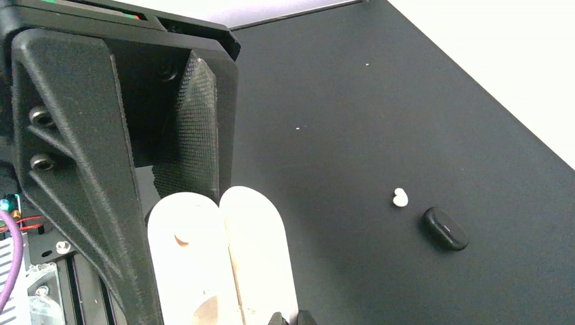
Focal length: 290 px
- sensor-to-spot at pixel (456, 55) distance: 636 mm
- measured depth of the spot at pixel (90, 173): 74 mm
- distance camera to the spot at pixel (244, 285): 100 mm
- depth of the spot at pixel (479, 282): 389 mm
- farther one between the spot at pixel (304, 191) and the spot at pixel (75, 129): the spot at pixel (304, 191)
